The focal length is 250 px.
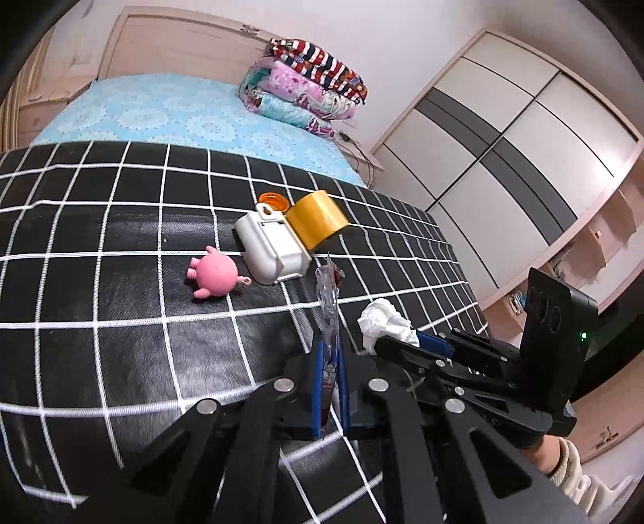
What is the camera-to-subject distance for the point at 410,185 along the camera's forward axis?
194.6 cm

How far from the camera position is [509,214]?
134.4cm

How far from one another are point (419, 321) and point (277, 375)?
199mm

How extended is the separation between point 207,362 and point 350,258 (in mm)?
189

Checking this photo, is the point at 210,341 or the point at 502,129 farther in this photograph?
the point at 502,129

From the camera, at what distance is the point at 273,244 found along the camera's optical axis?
0.189 meters

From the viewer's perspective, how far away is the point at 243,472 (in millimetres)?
43

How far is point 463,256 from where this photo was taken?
1.635m

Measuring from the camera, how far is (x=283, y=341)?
0.172 m

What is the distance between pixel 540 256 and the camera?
1167 mm

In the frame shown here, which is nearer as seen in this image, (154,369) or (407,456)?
(407,456)

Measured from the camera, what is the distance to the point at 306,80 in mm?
1038

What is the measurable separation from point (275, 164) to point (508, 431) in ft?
1.174

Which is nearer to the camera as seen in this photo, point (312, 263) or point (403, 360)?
point (403, 360)

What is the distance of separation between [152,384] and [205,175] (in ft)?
0.657

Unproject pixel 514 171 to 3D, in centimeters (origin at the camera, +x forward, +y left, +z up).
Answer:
(126.8, -132.4, 74.1)

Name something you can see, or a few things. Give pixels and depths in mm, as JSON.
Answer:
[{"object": "tissue", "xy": [382, 319], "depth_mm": 168}, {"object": "pink pig toy", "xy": [215, 276], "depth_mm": 147}, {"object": "white grid", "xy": [121, 242], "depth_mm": 130}, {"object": "used silver-and-red blister pack", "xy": [328, 290], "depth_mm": 124}, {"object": "orange cap", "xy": [274, 200], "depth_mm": 233}, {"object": "white case", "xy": [274, 250], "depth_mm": 185}]

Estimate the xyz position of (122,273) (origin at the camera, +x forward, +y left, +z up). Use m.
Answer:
(0.122, 0.137, 0.002)
